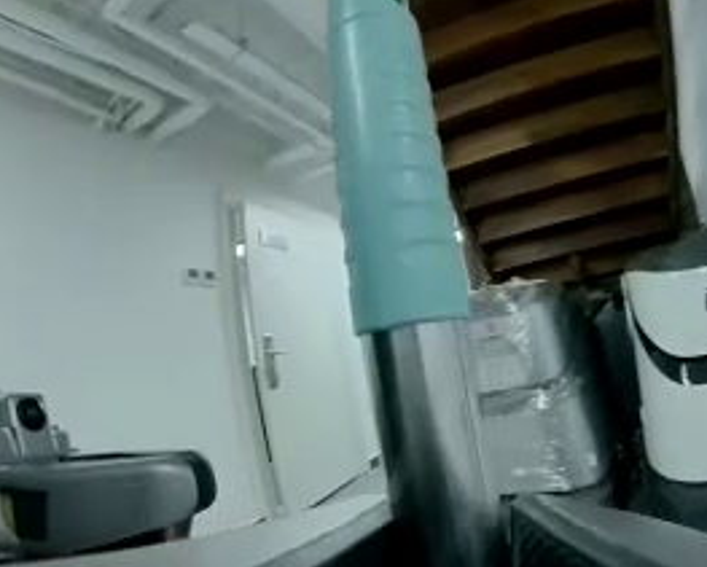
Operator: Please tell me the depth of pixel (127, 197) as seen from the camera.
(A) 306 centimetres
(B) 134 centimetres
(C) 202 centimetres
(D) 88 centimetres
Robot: C
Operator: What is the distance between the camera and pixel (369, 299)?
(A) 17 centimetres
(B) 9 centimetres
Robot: B
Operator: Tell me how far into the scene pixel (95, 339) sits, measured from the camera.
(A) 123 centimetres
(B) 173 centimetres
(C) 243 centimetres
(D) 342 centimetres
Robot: B
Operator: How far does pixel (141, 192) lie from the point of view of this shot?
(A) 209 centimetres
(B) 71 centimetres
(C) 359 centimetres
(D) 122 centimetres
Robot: A
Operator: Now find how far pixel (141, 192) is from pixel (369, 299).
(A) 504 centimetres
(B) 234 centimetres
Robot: B
